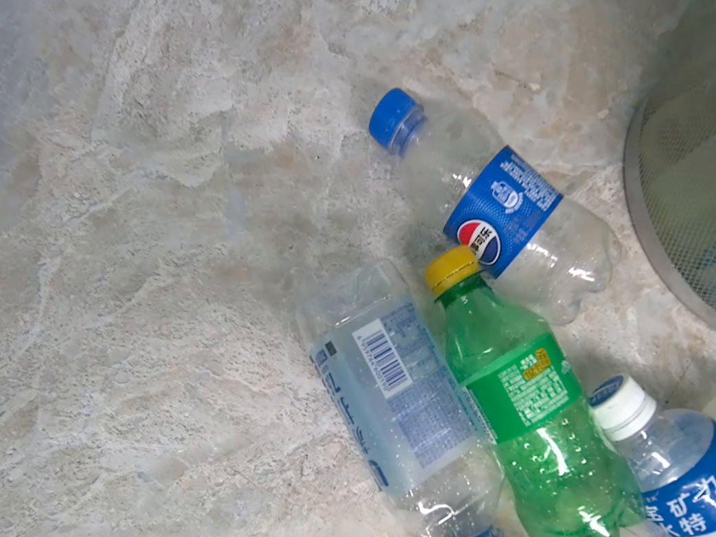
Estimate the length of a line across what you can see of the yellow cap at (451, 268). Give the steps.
Real size ≈ 2.9 cm
Edges: (427, 284), (474, 255)
Size in pixels = √((474 − 427)² + (284 − 255)²) = 55 px
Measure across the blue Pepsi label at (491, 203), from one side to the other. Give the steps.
Real size ≈ 4.0 cm
Edges: (470, 185), (530, 237)
Size in pixels = √((530 − 470)² + (237 − 185)²) = 79 px
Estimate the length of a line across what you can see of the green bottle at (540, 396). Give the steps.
Real size ≈ 4.8 cm
Edges: (490, 425), (575, 377)
Size in pixels = √((575 − 490)² + (425 − 377)²) = 98 px
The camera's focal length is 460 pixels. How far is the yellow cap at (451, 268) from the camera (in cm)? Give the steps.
Distance from the camera = focal length × real size ÷ size in pixels = 460 × 2.9 ÷ 55 = 24.3 cm
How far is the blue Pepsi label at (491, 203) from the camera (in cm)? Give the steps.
Distance from the camera = focal length × real size ÷ size in pixels = 460 × 4.0 ÷ 79 = 23.3 cm
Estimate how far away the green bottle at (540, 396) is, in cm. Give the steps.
Distance from the camera = focal length × real size ÷ size in pixels = 460 × 4.8 ÷ 98 = 22.5 cm
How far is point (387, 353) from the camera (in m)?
0.21
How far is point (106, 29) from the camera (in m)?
0.28
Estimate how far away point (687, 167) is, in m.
0.28
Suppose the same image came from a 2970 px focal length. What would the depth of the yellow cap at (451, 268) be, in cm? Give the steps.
Distance from the camera = focal length × real size ÷ size in pixels = 2970 × 2.9 ÷ 55 = 156.6 cm
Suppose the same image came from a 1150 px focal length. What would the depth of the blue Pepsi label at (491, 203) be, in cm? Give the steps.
Distance from the camera = focal length × real size ÷ size in pixels = 1150 × 4.0 ÷ 79 = 58.2 cm
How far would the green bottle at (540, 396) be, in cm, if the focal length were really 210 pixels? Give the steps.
Distance from the camera = focal length × real size ÷ size in pixels = 210 × 4.8 ÷ 98 = 10.3 cm
